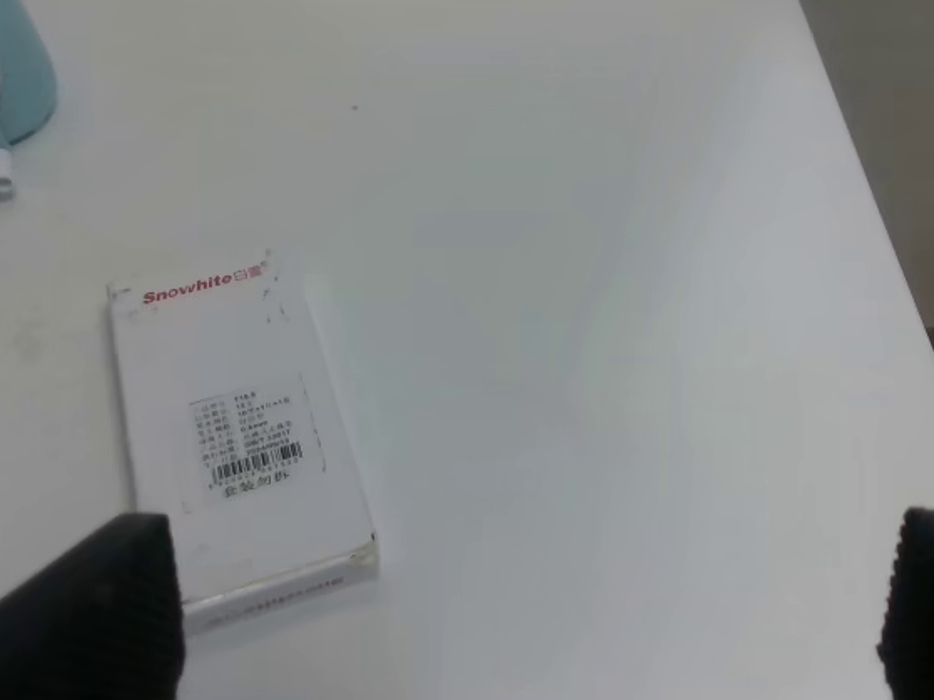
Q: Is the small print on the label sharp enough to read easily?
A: No, much of the small print is too blurry to read easily.
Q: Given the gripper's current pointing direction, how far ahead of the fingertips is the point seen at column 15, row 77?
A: 15.0 inches
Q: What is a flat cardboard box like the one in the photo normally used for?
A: It is normally used to package and protect a product.
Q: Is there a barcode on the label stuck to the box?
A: Yes, there is.
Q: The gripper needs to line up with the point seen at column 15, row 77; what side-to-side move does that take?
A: left: 8.7 inches
